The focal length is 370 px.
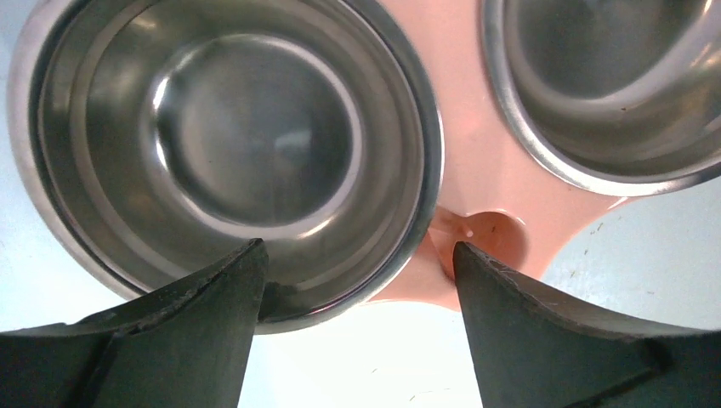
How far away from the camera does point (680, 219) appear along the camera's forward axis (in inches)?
7.98

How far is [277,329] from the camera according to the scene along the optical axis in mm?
140

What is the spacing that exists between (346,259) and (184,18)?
0.105 meters

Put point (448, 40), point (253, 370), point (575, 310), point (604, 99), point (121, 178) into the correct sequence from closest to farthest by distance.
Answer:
point (575, 310), point (448, 40), point (121, 178), point (604, 99), point (253, 370)

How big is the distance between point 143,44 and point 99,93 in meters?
0.023

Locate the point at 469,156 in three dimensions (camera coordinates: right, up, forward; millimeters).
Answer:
(37, 17, 127)

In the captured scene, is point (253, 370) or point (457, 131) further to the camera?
point (253, 370)

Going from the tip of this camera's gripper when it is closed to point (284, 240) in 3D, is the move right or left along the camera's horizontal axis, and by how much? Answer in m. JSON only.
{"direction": "left", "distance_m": 0.033}

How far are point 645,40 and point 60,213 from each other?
0.232m

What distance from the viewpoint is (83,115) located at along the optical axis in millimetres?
124

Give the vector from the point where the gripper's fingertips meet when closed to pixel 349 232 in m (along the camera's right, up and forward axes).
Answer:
(-0.003, 0.006, 0.004)

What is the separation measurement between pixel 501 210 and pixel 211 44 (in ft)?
0.412

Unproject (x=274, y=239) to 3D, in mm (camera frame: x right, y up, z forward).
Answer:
(-40, -15, 164)

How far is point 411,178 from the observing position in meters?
0.128

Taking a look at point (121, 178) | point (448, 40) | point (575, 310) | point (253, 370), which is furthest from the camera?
point (253, 370)

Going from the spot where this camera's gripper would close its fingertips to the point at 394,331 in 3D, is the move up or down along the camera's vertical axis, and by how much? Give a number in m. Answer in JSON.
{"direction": "down", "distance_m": 0.058}

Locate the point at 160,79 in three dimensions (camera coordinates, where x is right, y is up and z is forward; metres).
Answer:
(-0.078, 0.048, 0.139)

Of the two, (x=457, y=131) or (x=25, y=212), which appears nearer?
(x=457, y=131)

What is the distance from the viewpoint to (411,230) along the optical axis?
12.7cm

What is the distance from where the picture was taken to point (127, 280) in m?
0.128

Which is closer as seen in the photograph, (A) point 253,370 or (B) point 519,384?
(B) point 519,384

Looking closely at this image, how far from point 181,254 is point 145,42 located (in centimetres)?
7.9

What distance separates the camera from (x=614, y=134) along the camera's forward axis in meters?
0.150

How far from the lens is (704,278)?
221 millimetres

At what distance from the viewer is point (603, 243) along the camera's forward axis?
205 mm

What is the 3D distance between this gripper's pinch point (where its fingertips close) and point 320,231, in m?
0.021

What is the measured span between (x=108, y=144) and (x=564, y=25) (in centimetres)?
18.4
